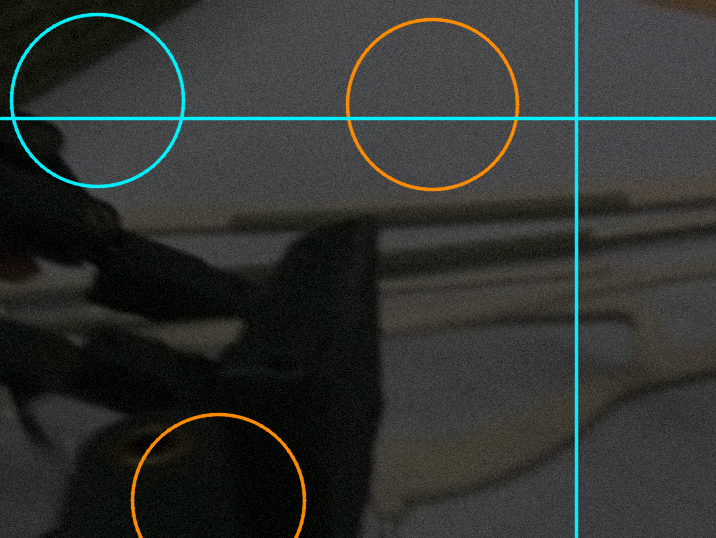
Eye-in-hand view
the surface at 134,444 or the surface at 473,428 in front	The surface at 134,444.
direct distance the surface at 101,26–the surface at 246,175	139 millimeters.
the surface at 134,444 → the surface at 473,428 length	200 millimeters.
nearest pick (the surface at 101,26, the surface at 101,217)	The surface at 101,217.
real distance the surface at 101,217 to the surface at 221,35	263 millimeters.
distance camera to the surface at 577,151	344 millimeters.
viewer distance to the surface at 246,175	373 millimeters.
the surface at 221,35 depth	461 millimeters.
